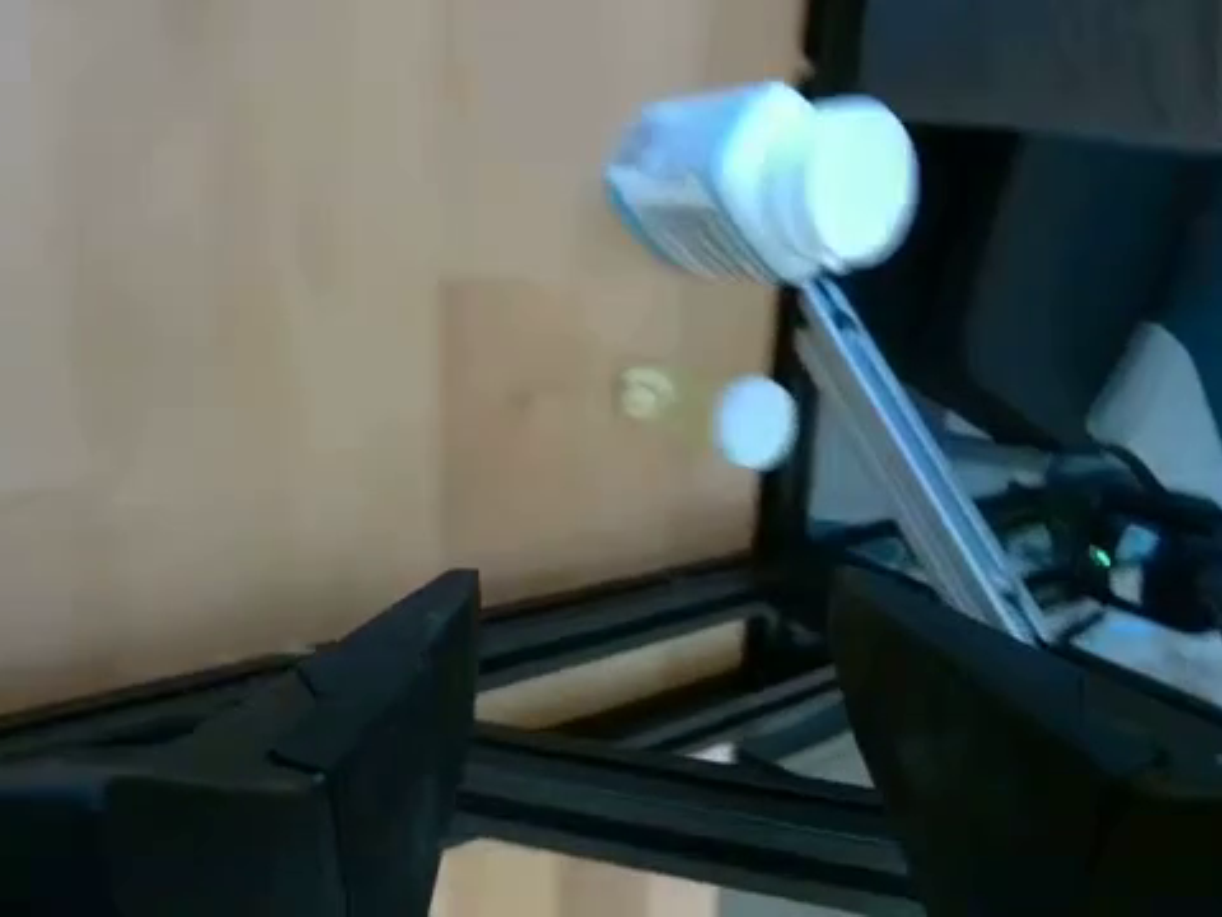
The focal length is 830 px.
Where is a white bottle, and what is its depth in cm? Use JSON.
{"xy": [759, 179], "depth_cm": 21.4}
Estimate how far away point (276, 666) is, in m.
0.236
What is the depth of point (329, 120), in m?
0.209
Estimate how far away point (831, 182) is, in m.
0.203
